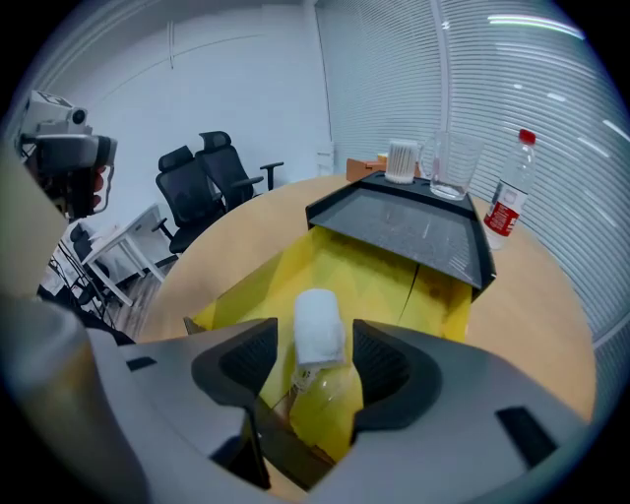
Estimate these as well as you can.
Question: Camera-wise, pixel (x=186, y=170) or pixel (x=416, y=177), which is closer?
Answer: pixel (x=416, y=177)

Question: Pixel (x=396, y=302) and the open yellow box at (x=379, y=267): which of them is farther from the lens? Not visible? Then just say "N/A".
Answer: open yellow box at (x=379, y=267)

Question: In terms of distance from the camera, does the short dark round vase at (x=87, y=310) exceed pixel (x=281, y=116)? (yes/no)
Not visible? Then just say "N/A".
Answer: N/A

